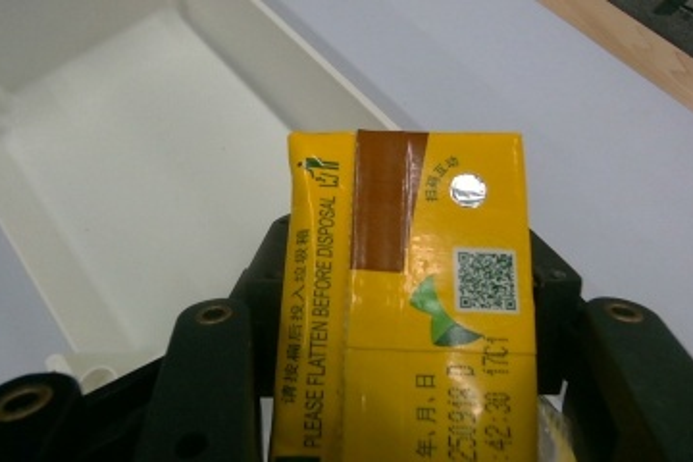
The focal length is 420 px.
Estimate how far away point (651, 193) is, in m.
0.29
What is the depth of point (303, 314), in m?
0.07
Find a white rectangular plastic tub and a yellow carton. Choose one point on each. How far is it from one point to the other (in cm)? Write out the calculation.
White rectangular plastic tub: at (137, 101), depth ≈ 32.5 cm
Yellow carton: at (430, 387), depth ≈ 6.8 cm
Gap in the image plane ≈ 23.0 cm
Depth gap = 32.5 − 6.8 = 25.7 cm
Distance = √(gap in the image plane² + depth gap²) = √(23.0² + 25.7²) = 34.5 cm
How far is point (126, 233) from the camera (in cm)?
28.5
